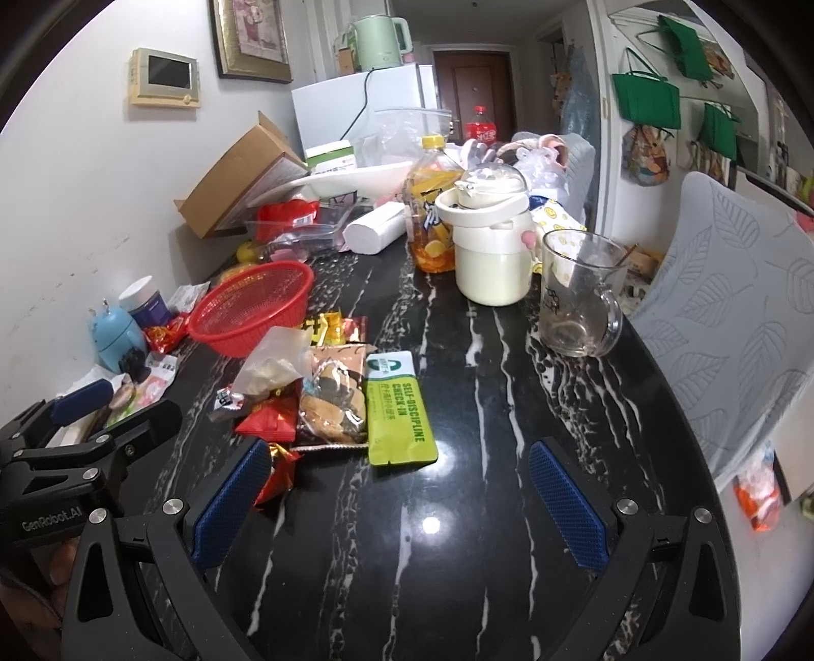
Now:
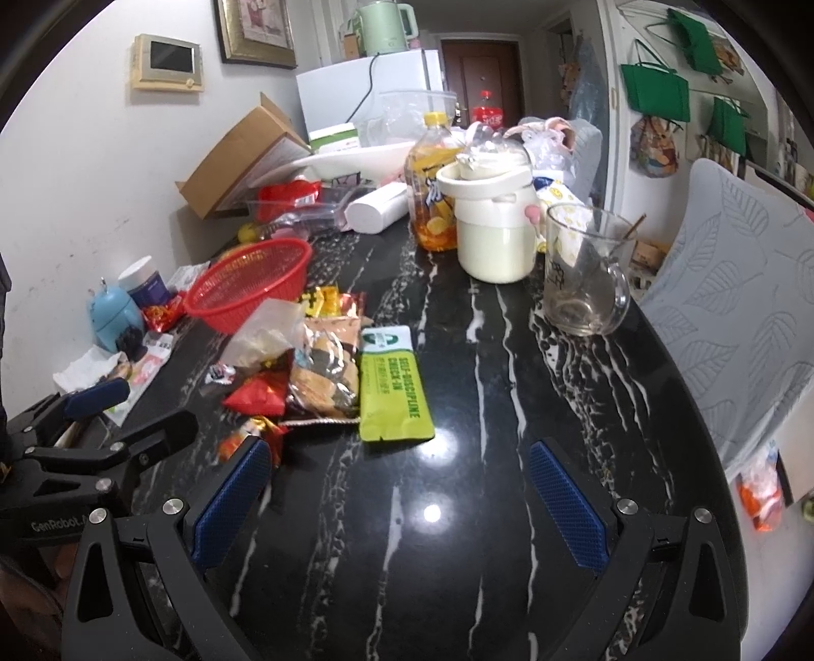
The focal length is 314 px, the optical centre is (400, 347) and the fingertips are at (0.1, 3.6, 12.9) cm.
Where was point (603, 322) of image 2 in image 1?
[596, 345]
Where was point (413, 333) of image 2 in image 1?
[414, 358]
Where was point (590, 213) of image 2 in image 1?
[584, 236]
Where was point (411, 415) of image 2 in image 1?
[416, 439]
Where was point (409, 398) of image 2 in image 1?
[414, 423]
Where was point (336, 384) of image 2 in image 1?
[344, 411]
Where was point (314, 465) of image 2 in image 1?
[324, 487]
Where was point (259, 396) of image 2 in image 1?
[269, 424]
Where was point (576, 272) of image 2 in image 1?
[571, 292]
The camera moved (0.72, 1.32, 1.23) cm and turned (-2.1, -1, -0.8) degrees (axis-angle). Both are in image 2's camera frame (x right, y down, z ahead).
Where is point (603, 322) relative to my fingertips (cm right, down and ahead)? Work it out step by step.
Match in image 1: (596, 345)
Lens distortion: too large to triangulate
Estimated depth ~ 23.9 cm
Right of the camera ~ 18.2 cm
Down from the camera ~ -2.2 cm
From the fingertips = (right, down, depth) - fingertips = (18.2, -2.2, 23.9) - (0.1, 3.6, 12.9) = (18.1, -5.8, 11.0) cm
Between the fingers? no
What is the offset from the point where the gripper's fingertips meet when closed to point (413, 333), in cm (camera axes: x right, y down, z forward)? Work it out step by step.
Match in image 1: (414, 358)
Lens distortion: small
Without the rotation = (414, 358) rotated by (2.1, 1, 0.8) degrees = (419, 347)
Parallax in y = 347 - 333 = 14 px
Pixels from centre = 347 - 347 = 0 px
Depth = (focal length * move down - pixels from centre * move ahead) / parallax = (314 * 1.32 - 0 * 1.23) / 14 = (414.48 - 0) / 14 = 414.48 / 14 = 29.6 cm
Right of the camera = (x - centre x) * depth / focal length = (413 - 400) * 29.6 / 314 = 1.2 cm
Down from the camera = (y - centre y) * depth / focal length = (333 - 347) * 29.6 / 314 = -1.3 cm
From the fingertips = (right, down, depth) - fingertips = (1.2, -1.3, 29.6) - (0.1, 3.6, 12.9) = (1.1, -4.9, 16.7) cm
Between the fingers? no
